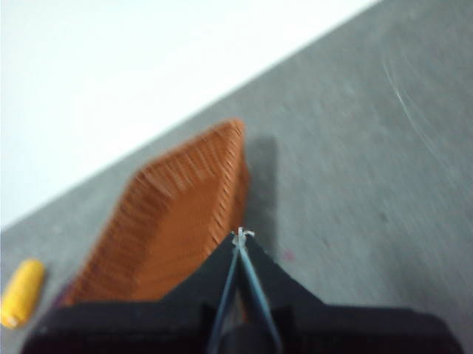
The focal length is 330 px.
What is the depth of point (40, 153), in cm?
80.6
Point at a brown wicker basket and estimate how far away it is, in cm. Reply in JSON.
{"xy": [171, 222], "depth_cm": 44.1}
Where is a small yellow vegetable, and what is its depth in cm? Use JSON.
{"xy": [22, 293], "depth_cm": 51.4}
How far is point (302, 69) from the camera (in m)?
0.62
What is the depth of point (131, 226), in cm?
41.2
